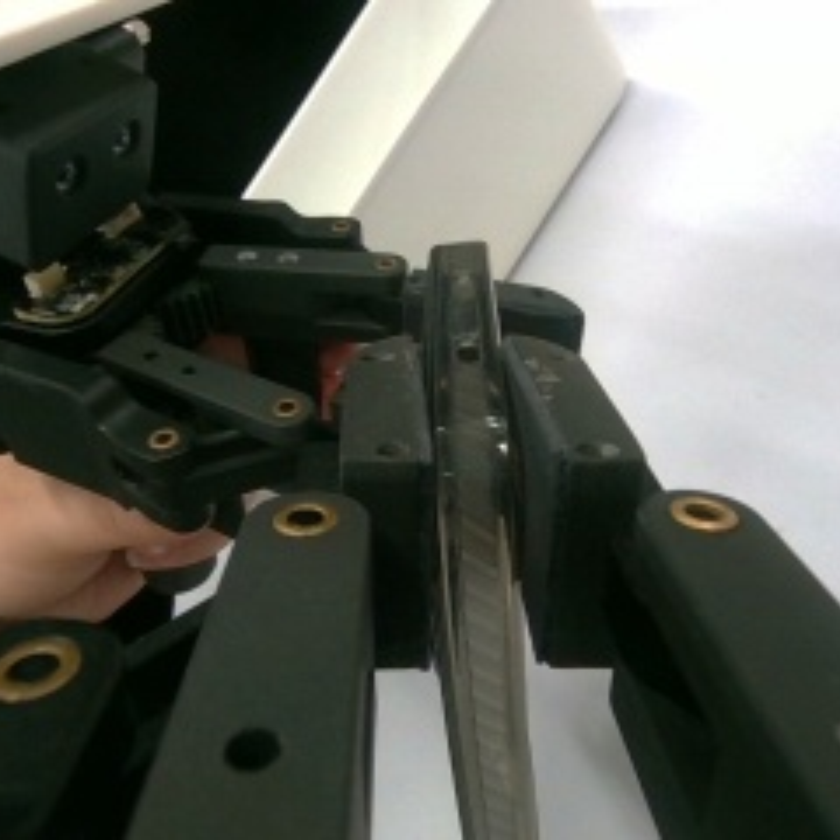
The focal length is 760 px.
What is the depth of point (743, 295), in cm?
27.8
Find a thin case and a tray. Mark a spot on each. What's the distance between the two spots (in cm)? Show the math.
Thin case: pixel (477, 698), depth ≈ 8.8 cm
Tray: pixel (453, 120), depth ≈ 30.4 cm
Difference in the image plane ≈ 15.2 cm
Depth difference = 30.4 - 8.8 = 21.6 cm
Total distance = √(difference in the image plane² + depth difference²) = √(15.2² + 21.6²) = 26.4 cm
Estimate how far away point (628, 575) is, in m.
0.075
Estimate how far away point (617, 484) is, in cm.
7.6
